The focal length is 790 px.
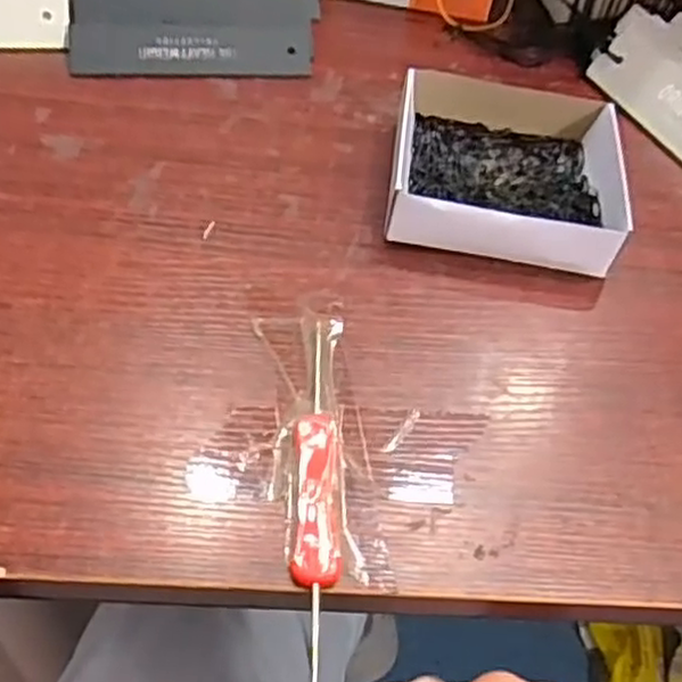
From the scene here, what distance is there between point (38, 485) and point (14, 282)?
97 mm

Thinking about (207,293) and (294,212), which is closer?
(207,293)

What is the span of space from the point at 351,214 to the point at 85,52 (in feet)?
0.571

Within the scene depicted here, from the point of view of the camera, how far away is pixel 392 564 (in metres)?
0.261

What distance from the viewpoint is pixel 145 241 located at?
1.135ft

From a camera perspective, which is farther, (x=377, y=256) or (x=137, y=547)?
(x=377, y=256)

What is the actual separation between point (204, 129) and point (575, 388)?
22.3 centimetres

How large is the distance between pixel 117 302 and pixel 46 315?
29 mm

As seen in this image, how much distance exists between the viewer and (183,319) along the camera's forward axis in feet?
1.053

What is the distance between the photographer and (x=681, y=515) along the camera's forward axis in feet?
0.940

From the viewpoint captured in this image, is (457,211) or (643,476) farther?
(457,211)

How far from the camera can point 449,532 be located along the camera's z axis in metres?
0.273

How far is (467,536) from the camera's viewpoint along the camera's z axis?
10.74 inches

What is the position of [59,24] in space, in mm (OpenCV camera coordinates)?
(-148, -166, 426)

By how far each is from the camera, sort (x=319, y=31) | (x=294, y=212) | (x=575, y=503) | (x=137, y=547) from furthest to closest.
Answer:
1. (x=319, y=31)
2. (x=294, y=212)
3. (x=575, y=503)
4. (x=137, y=547)

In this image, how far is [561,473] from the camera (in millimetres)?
295

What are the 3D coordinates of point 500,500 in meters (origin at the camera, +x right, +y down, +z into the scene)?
(0.058, 0.058, 0.284)

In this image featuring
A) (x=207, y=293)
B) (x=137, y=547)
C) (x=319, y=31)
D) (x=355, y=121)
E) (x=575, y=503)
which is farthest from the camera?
(x=319, y=31)

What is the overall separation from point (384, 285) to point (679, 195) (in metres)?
0.171

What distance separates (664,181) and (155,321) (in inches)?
10.68

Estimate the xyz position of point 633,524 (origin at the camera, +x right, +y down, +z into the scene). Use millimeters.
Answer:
(105, 66, 282)

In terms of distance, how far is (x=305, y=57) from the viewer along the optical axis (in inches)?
17.57

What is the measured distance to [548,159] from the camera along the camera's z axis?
41.4 centimetres
